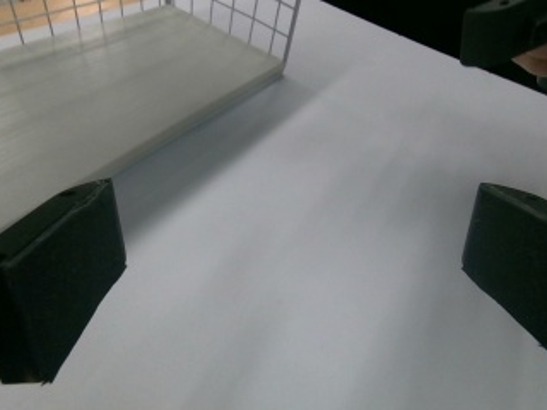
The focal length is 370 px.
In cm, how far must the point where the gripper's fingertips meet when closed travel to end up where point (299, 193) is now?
15.3

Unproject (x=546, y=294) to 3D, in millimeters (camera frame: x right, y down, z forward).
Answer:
(54, 18, 74)

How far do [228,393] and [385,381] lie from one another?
79 mm

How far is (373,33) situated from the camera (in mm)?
497

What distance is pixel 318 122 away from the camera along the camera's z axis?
32.9 centimetres

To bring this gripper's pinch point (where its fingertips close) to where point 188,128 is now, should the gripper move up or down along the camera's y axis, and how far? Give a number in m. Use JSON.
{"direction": "up", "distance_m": 0.060}

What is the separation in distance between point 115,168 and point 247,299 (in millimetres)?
118

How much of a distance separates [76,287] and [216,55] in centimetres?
31.0

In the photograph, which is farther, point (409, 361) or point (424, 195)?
point (424, 195)

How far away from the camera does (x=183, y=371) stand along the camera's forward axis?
0.561ft

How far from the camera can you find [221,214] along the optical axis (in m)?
0.24

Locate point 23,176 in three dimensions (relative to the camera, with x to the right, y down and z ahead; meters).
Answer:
(-0.143, -0.016, 0.209)

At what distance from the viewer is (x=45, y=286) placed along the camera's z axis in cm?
6.3

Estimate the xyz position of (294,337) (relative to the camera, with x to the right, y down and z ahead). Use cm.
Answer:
(1.1, 6.9, 19.3)

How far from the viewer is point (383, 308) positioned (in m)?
0.21

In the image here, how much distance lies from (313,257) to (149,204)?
0.11 metres

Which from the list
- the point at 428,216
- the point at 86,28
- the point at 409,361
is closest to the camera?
the point at 409,361

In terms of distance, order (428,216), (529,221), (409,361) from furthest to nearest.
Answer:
(428,216)
(409,361)
(529,221)

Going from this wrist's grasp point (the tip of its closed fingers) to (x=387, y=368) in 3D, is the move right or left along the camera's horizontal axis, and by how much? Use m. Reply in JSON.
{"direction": "right", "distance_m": 0.050}

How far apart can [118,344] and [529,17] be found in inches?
8.56

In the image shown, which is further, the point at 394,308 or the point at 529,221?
the point at 394,308

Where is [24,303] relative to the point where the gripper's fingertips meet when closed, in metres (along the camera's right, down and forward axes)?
(-0.048, 0.014, -0.054)

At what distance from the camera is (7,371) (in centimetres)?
6.0

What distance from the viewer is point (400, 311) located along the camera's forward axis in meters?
0.22

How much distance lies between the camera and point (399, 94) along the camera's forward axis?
0.39m
